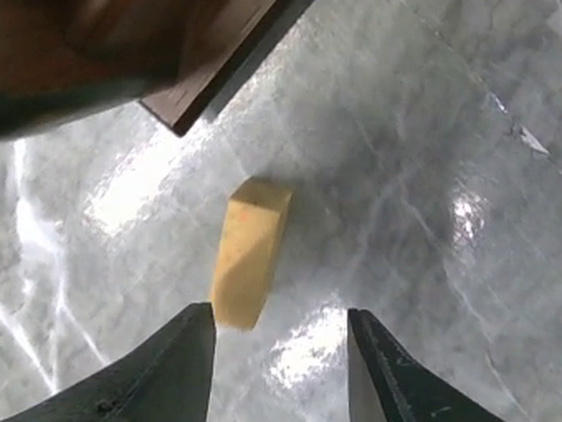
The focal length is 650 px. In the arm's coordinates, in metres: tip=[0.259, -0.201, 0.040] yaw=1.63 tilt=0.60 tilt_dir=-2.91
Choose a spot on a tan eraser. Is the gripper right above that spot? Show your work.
Tan eraser: at (250, 252)
Going straight down, the gripper lands at: (297, 277)
Gap right in the image ~ -0.008 m
Gap up in the image ~ 0.014 m
Image right, in the arm's axes = (cos(yaw), sin(yaw)) = (cos(1.63), sin(1.63)) = (-0.059, 0.998)
Image up, in the arm's axes = (-sin(yaw), cos(yaw)) = (-0.998, -0.059)
Move = gap right * image right + gap up * image up = -0.008 * (-0.059, 0.998) + 0.014 * (-0.998, -0.059) = (-0.013, -0.009) m
Goal = tip + move = (0.259, -0.201) + (-0.013, -0.009) = (0.246, -0.210) m
Length of the move = sqrt((-0.013)**2 + (-0.009)**2) = 0.016 m
Lined up (within 0.02 m)? 0.016 < 0.02, so yes
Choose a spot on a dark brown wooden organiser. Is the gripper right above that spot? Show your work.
Dark brown wooden organiser: at (28, 9)
Going straight down, the gripper lands at: (297, 277)
Gap right in the image ~ -0.034 m
Gap up in the image ~ 0.065 m
Image right, in the arm's axes = (cos(yaw), sin(yaw)) = (cos(1.63), sin(1.63)) = (-0.059, 0.998)
Image up, in the arm's axes = (-sin(yaw), cos(yaw)) = (-0.998, -0.059)
Move = gap right * image right + gap up * image up = -0.034 * (-0.059, 0.998) + 0.065 * (-0.998, -0.059) = (-0.063, -0.038) m
Goal = tip + move = (0.259, -0.201) + (-0.063, -0.038) = (0.196, -0.239) m
Length of the move = sqrt((-0.063)**2 + (-0.038)**2) = 0.074 m
Lined up (within 0.02 m)? 0.074 >= 0.02, so no
